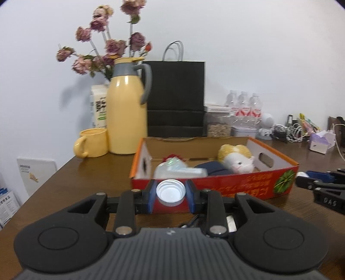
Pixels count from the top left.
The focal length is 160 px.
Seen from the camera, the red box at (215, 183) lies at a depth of 23.3cm.
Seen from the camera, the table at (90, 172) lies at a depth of 37.9cm.
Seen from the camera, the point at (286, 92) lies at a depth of 71.3cm.
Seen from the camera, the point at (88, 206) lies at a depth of 8.2cm.
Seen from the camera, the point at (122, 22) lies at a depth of 58.3cm.
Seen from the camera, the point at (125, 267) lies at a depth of 3.8cm.
